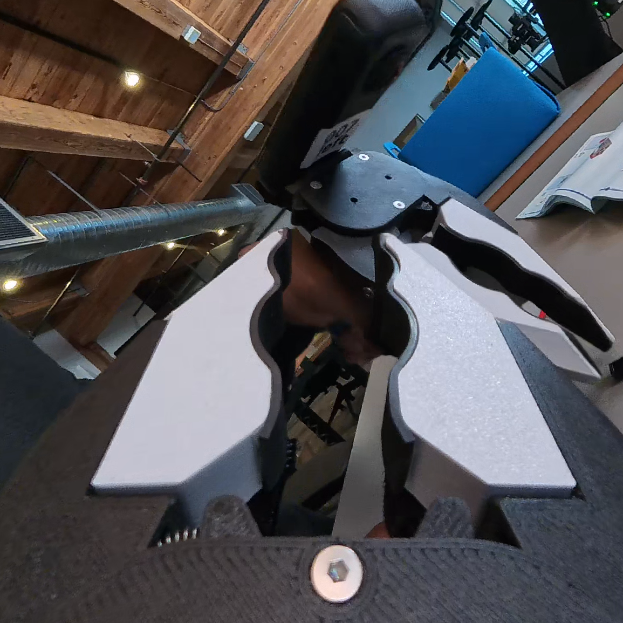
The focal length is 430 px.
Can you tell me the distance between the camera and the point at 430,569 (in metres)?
0.053

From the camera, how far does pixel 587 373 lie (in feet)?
0.568

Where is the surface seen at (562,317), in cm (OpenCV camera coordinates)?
(11.8, 0.2, 19.5)

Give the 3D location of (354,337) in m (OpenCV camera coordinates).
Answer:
(0.026, 0.014, 0.251)

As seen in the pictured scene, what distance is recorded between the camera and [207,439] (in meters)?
0.073

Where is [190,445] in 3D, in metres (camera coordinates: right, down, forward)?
(-0.018, 0.021, 0.072)

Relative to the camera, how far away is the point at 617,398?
17.4cm

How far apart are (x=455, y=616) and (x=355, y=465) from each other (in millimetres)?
330

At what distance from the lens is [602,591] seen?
2.12 inches

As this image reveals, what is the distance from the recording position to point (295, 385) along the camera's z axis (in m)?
2.266

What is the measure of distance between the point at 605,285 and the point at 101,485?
0.267m

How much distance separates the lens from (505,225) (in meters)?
0.216

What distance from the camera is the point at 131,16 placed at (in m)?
3.276

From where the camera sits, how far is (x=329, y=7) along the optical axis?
4240 mm
